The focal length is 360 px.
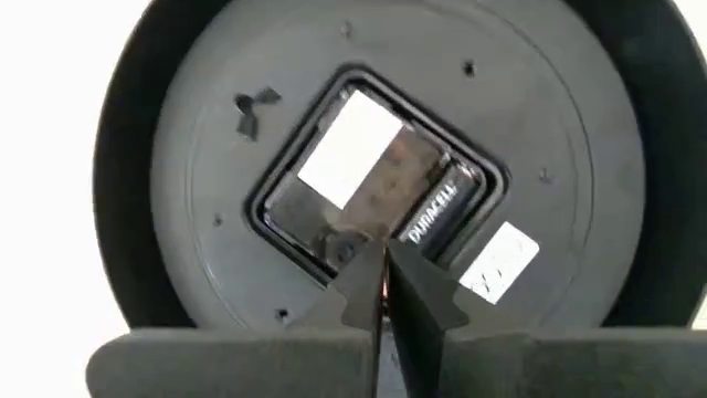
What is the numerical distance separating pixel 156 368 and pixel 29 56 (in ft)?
0.713

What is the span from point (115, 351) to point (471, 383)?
4.3 centimetres

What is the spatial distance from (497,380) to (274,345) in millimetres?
27

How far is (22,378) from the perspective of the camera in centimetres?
18.1

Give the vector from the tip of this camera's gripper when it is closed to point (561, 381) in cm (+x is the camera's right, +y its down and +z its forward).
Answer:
(1.0, -0.1, -7.4)

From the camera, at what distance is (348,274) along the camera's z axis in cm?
7.9

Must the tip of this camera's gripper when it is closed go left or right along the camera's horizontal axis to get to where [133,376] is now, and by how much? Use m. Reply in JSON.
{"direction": "left", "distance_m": 0.032}

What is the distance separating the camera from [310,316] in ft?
0.205

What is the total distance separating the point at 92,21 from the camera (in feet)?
0.554

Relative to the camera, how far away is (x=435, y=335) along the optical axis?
6.1cm

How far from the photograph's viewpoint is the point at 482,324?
59mm

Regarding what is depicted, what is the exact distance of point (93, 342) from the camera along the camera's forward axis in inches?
6.86

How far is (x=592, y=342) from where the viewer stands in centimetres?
3.4

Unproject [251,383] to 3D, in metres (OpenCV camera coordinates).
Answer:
(-0.010, 0.018, 0.034)

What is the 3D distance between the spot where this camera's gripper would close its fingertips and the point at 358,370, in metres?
0.076

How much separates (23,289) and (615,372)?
24.3 centimetres

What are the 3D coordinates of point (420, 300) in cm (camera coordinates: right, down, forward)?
(1.3, 2.0, 7.0)

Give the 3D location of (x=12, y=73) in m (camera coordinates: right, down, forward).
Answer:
(-0.170, -0.063, 0.176)

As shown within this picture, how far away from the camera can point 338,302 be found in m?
0.067
